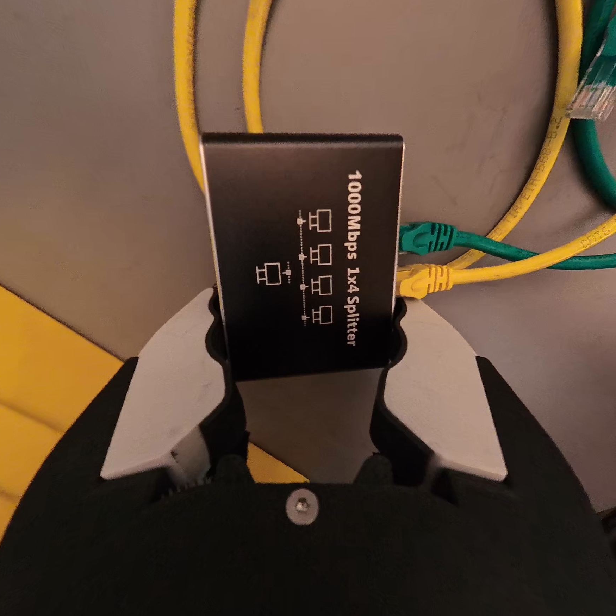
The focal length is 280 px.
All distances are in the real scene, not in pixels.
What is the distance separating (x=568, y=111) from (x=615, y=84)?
12mm

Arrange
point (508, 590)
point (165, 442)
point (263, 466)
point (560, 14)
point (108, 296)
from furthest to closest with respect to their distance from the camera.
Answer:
point (263, 466) > point (108, 296) > point (560, 14) > point (165, 442) > point (508, 590)

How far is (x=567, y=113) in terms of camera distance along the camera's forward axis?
102 millimetres

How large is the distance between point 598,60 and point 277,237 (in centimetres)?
12.1

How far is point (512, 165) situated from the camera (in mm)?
119

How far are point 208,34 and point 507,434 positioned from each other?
0.492 ft

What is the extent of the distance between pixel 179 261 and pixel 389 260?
9.8 centimetres

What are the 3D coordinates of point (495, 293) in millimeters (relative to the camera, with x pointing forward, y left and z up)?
(149, -100, 8)

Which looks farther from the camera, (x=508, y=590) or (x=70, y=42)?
(x=70, y=42)

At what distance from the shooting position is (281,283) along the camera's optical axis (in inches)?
3.85

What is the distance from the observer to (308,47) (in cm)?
10.0

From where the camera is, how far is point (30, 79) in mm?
103

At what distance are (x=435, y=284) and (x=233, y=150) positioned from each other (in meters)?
0.09

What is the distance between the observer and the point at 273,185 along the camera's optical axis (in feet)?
0.29

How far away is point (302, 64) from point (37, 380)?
0.17 meters

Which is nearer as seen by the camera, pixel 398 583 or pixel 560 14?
pixel 398 583

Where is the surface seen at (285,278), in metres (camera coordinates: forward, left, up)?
(0.097, 0.008, 0.010)

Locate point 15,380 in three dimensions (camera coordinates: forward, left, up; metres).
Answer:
(0.117, 0.118, -0.029)

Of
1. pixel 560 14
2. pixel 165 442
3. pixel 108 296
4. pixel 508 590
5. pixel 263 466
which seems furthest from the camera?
pixel 263 466

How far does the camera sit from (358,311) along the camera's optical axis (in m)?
0.10

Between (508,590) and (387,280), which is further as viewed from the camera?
(387,280)

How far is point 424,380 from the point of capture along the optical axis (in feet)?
0.26

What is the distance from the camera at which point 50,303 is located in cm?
14.6
